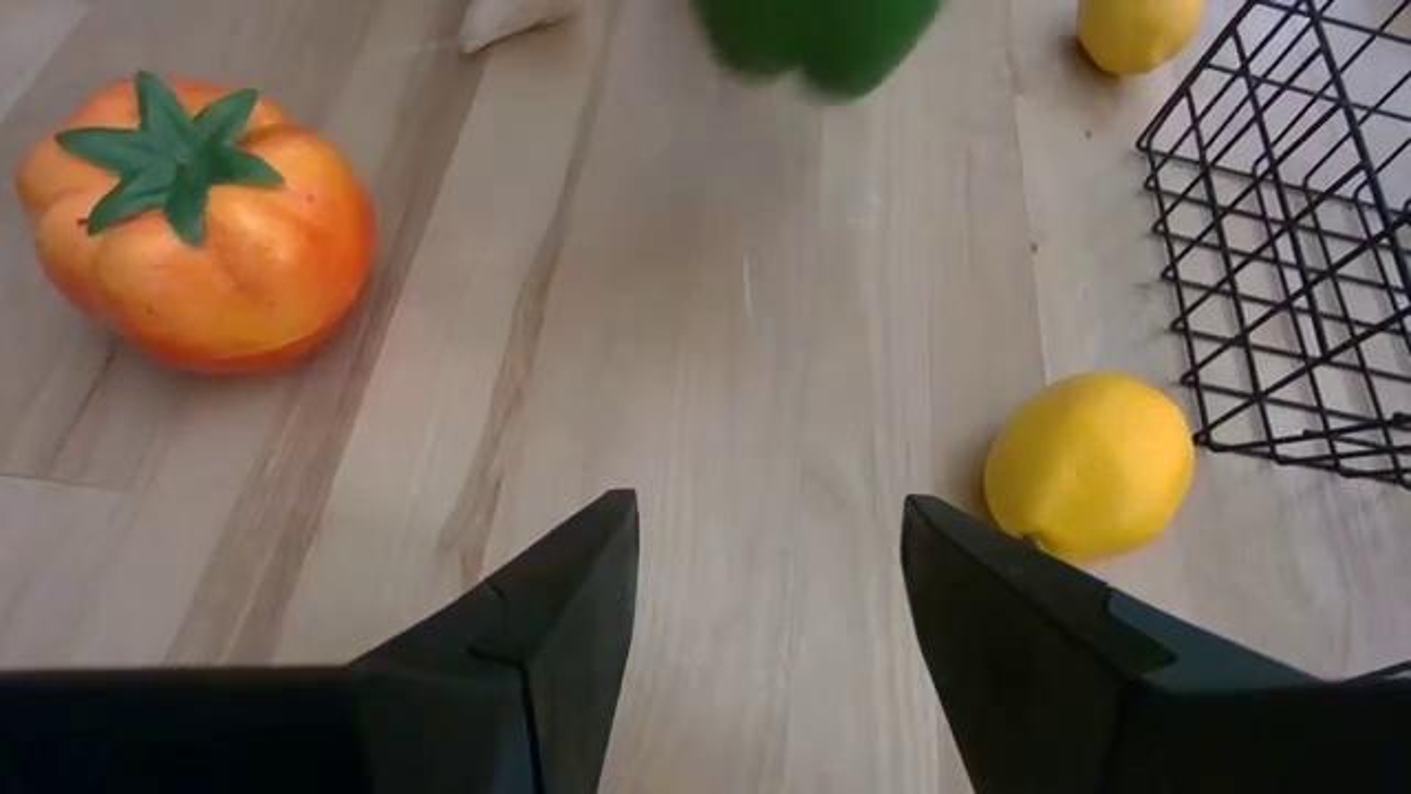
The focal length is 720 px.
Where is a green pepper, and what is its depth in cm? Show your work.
Pixel: (841, 40)
Edge pixels: (715, 49), (911, 49)
Size in the image = 911 - 715 = 196 px
Real size ≈ 5.5 cm
Depth = focal length * real size / size in the image = 720 * 5.5 / 196 = 20.2 cm
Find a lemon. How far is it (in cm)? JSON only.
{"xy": [1090, 464], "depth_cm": 20.4}
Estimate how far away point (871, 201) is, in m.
0.293
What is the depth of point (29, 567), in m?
0.184
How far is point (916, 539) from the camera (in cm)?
10.1
